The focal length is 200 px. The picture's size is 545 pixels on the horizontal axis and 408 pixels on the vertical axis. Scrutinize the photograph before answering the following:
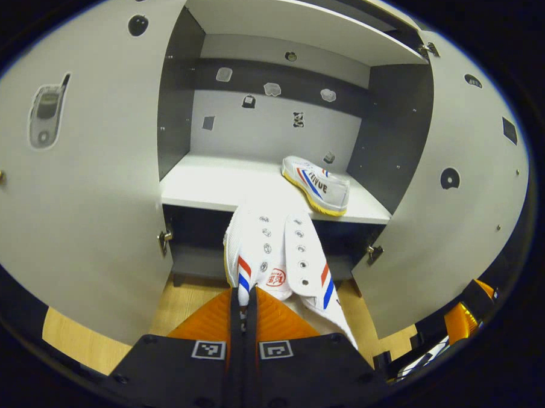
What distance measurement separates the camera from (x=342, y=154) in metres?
0.539

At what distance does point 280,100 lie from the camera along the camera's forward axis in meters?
0.423

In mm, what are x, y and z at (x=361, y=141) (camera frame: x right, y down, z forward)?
(261, -199, 485)

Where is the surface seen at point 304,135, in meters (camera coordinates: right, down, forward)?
(0.092, -0.210, 0.494)

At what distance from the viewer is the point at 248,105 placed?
1.374ft

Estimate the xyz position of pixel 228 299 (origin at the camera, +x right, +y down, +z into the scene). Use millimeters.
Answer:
(-26, 71, 109)

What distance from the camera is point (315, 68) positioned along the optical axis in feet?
1.230

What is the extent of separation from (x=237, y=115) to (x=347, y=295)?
0.658m

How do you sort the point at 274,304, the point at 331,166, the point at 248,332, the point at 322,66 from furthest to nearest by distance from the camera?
1. the point at 331,166
2. the point at 322,66
3. the point at 274,304
4. the point at 248,332

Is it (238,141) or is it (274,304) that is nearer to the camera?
(274,304)

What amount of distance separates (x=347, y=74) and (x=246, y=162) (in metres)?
0.410

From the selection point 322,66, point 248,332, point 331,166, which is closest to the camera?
point 248,332

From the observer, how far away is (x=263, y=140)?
48.4 cm

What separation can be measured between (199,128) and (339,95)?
39.1 cm

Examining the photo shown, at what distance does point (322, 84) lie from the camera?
1.336 feet

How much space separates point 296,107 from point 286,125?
0.063 metres

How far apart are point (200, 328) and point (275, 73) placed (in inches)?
21.04

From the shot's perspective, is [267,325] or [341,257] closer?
[267,325]

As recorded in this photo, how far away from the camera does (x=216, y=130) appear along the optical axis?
44.2cm

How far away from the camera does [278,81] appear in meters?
0.390

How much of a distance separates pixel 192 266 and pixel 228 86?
0.486 m

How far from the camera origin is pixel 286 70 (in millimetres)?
372

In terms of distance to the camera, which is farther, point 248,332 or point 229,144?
point 229,144
